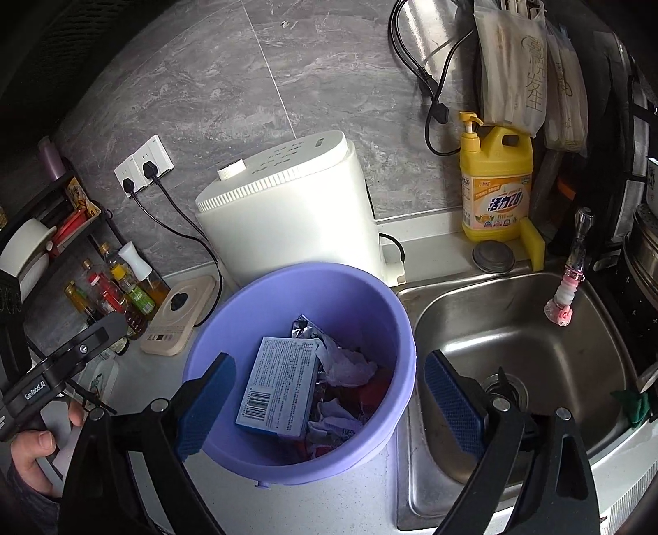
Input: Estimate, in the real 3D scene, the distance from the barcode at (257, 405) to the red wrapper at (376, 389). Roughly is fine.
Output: roughly 12 cm
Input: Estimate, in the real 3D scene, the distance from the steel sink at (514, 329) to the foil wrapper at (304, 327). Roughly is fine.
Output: roughly 43 cm
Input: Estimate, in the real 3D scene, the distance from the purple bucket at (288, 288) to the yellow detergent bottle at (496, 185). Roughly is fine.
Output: roughly 36 cm
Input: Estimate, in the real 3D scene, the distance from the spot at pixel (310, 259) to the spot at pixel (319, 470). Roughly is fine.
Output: roughly 20 cm
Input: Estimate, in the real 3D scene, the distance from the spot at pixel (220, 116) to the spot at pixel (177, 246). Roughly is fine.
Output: roughly 35 cm
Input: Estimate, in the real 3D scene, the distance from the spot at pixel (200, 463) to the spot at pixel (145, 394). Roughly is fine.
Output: roughly 23 cm
